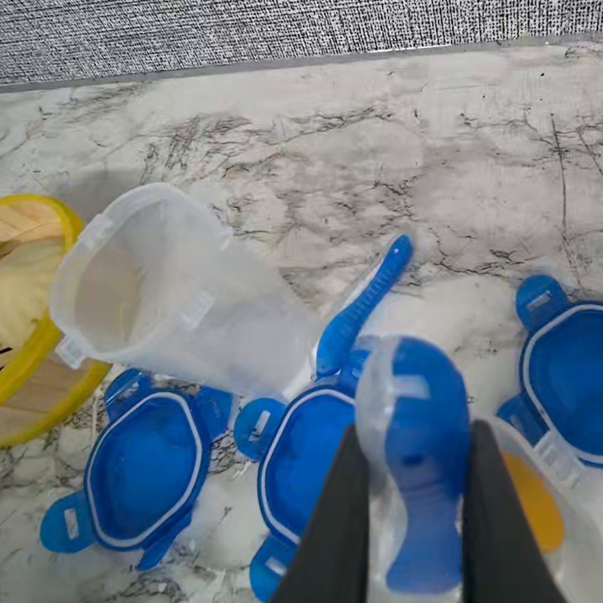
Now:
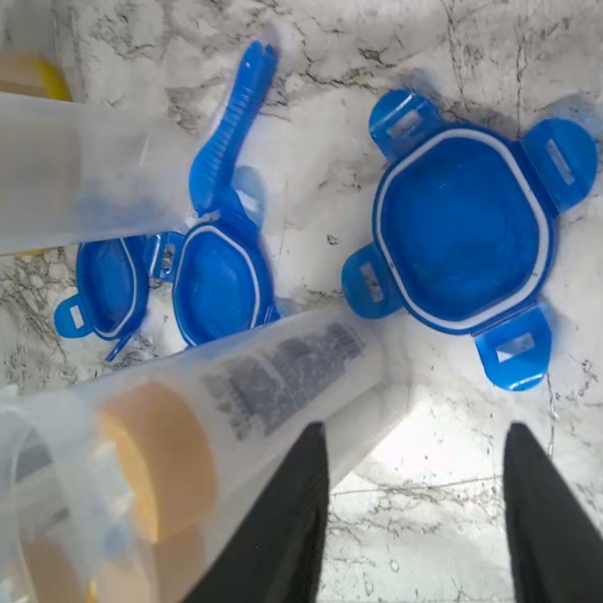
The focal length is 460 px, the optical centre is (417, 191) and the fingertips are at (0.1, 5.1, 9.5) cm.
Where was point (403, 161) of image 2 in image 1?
[544, 327]
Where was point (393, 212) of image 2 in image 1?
[537, 368]
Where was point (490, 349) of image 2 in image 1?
out of view
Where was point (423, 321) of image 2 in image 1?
[576, 458]
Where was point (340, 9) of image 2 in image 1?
[473, 223]
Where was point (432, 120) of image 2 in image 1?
[560, 300]
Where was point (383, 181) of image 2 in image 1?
[527, 342]
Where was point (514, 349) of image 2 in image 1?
out of view
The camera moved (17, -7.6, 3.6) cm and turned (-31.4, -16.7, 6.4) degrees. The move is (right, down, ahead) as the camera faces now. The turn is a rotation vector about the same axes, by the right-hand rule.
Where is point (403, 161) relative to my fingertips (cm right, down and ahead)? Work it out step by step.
Same point in image 1: (544, 327)
Lens distortion: small
Corrected for the turn = (544, 327) rotated by (31.4, 16.7, -6.4) degrees = (711, 42)
Disparity in x = 711 − 403 = 308 px
Pixels from centre = 711 − 417 = 294 px
Depth = (focal length × move right − pixels from centre × move ahead) ÷ disparity = (460 × 17 − 294 × 3.6) ÷ 308 = (7820 − 1058.4) ÷ 308 = 6761.6 ÷ 308 = 22.0 cm
Right of the camera = (x − centre x) × depth ÷ focal length = (403 − 417) × 22.0 ÷ 460 = -0.7 cm
Down from the camera = (y − centre y) × depth ÷ focal length = (161 − 191) × 22.0 ÷ 460 = -1.4 cm
From the fingertips = (right, down, depth) − fingertips = (-0.7, -1.4, 22.0) − (0.1, 5.1, 9.5) = (-0.8, -6.5, 12.5) cm
Is that point where the fingertips would close? no
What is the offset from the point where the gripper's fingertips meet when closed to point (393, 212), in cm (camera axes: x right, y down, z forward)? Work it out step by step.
Same point in image 1: (537, 368)
Lens distortion: small
Corrected for the turn = (537, 368) rotated by (31.4, 16.7, -6.4) degrees = (696, 87)
Disparity in x = 696 − 393 = 303 px
Pixels from centre = 696 − 417 = 279 px
Depth = (focal length × move right − pixels from centre × move ahead) ÷ disparity = (460 × 17 − 279 × 3.6) ÷ 303 = (7820 − 1004.4) ÷ 303 = 6815.6 ÷ 303 = 22.5 cm
Right of the camera = (x − centre x) × depth ÷ focal length = (393 − 417) × 22.5 ÷ 460 = -1.2 cm
Down from the camera = (y − centre y) × depth ÷ focal length = (212 − 191) × 22.5 ÷ 460 = 1.0 cm
From the fingertips = (right, down, depth) − fingertips = (-1.2, 1.0, 22.5) − (0.1, 5.1, 9.5) = (-1.3, -4.1, 13.0) cm
Is that point where the fingertips would close? no
